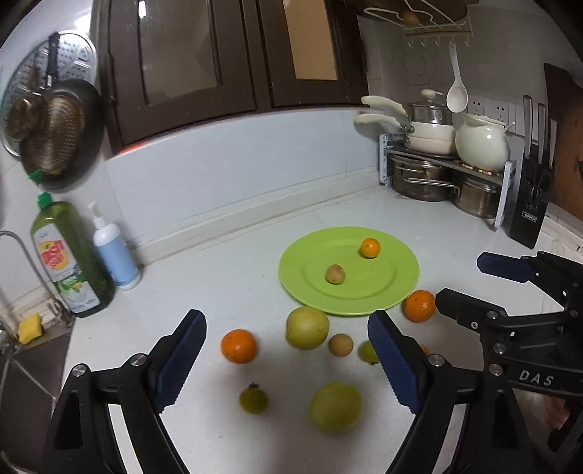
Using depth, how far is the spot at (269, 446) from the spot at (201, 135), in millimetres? 519mm.
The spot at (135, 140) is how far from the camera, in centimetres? 40.8cm.
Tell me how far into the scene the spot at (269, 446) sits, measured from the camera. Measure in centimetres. 14.9cm.
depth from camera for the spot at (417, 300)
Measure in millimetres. 246mm.
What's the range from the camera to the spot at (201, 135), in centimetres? 42.8cm.
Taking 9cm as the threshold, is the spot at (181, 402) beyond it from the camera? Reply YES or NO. YES.
